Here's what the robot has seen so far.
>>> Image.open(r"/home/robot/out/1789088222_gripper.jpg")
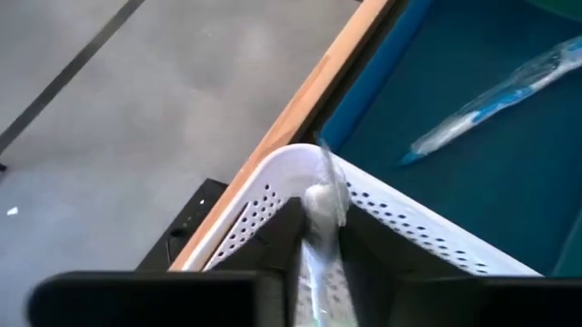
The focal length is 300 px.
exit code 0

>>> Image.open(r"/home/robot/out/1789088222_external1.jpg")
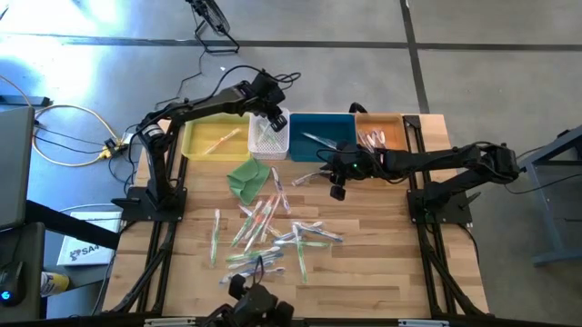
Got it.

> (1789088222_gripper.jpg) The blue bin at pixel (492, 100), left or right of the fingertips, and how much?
Close to 14.0 cm right.
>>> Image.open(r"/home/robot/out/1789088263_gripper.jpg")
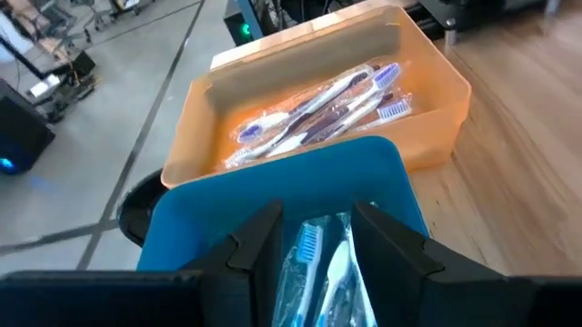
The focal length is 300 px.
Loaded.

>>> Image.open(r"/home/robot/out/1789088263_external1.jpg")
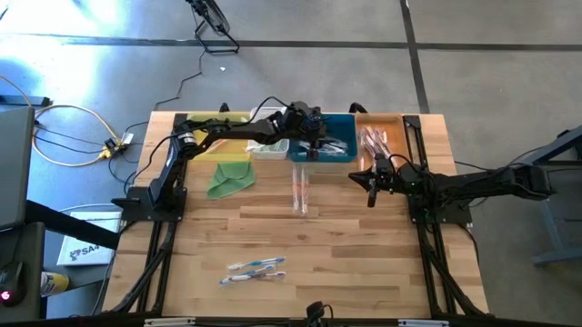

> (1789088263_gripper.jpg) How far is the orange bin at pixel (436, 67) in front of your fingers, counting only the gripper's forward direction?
15.9 cm in the pointing direction.
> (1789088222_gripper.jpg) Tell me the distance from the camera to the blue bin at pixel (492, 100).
The camera is 22.0 cm from the blue bin at pixel (492, 100).
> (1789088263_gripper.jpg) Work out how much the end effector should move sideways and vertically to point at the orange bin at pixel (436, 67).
Shift it 10.9 cm right and 4.9 cm up.
